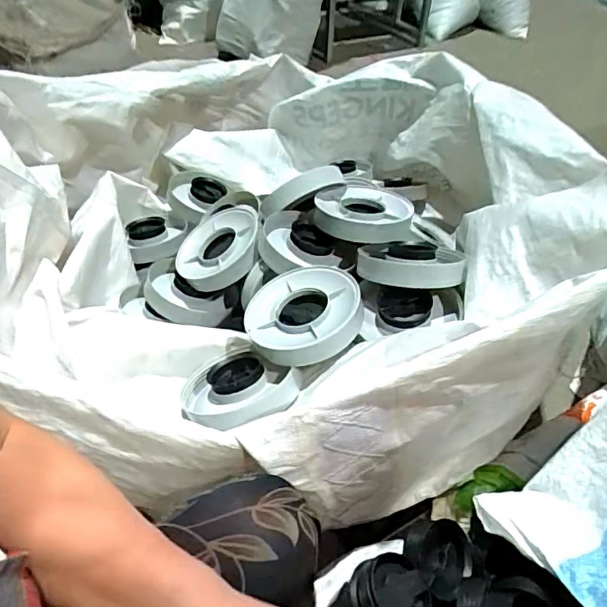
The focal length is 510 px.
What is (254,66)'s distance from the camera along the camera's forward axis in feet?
4.02

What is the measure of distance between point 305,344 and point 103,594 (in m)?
0.37

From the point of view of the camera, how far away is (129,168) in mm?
1099

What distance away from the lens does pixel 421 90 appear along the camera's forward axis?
50.14 inches

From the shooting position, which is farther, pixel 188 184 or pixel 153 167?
pixel 153 167

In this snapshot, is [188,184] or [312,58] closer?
[188,184]

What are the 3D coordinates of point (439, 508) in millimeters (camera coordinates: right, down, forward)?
(156, 236, 583)

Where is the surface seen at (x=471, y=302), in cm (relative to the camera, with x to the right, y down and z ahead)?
(22.8, -0.1, 68.9)

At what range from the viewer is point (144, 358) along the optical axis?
66.3 cm

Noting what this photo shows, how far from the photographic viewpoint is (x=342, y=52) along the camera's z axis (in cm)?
257.2

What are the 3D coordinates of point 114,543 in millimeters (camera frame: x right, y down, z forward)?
(-110, 139, 294)

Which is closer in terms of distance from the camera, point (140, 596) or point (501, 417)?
point (140, 596)

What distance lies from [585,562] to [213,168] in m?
1.08

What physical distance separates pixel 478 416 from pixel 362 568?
0.19 metres

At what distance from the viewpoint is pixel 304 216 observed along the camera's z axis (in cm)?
81.9

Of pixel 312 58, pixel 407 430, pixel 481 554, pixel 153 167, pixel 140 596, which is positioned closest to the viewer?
pixel 140 596

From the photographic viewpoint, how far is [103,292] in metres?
0.90

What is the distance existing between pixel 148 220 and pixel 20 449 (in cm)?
77.5

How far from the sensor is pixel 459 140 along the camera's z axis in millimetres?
1158

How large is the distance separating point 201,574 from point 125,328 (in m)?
0.48

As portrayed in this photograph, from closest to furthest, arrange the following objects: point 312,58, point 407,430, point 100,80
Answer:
point 407,430
point 100,80
point 312,58

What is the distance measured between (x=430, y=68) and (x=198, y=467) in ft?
3.64

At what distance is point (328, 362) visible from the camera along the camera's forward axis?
64.8cm
